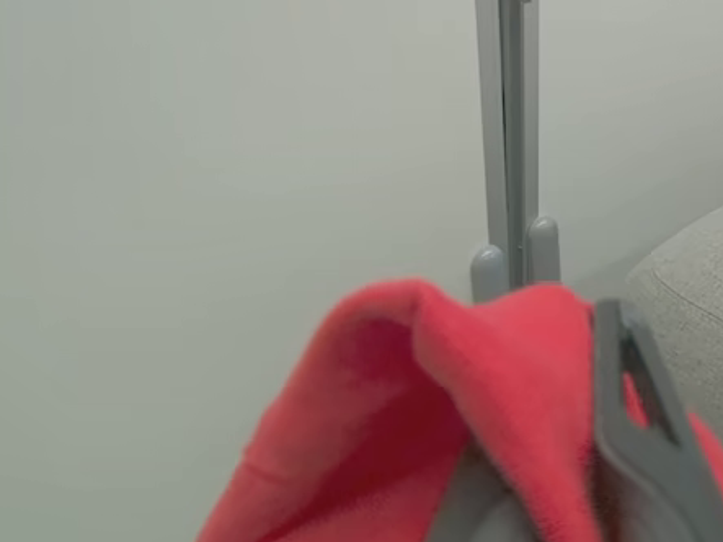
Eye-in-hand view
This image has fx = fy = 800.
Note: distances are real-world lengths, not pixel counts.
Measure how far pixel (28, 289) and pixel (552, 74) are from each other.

around 18.6 in

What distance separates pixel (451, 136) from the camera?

around 28.3 in

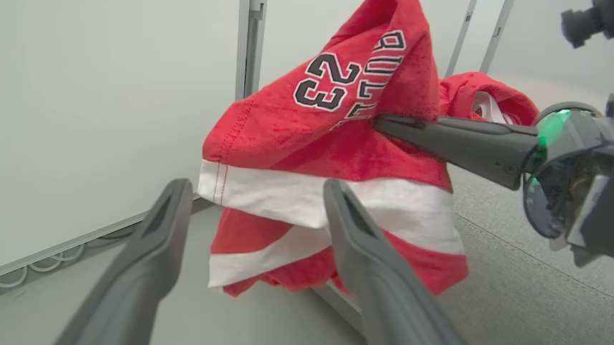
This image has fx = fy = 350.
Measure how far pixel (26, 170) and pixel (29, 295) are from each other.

around 10.2 in

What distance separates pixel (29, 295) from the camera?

around 23.6 in

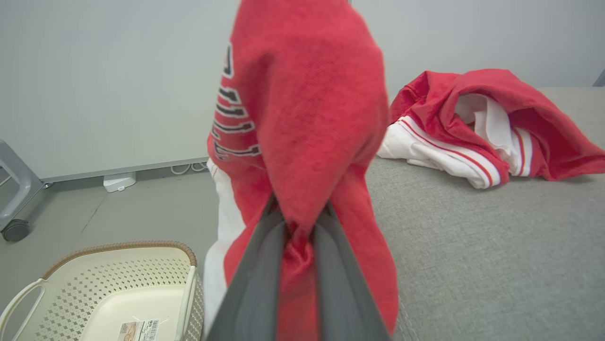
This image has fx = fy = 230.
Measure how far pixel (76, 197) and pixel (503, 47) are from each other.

around 58.2 in

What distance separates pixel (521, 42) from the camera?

around 27.1 in

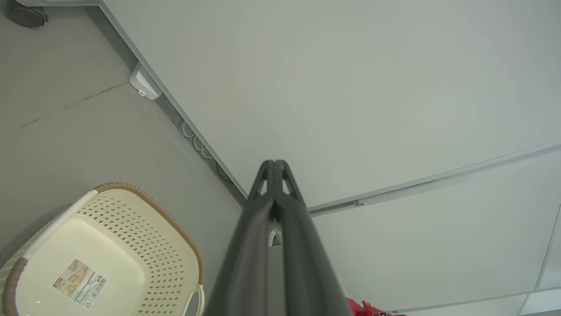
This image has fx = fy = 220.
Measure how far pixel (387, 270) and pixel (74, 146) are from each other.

around 56.0 in

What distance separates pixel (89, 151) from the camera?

around 18.4 in

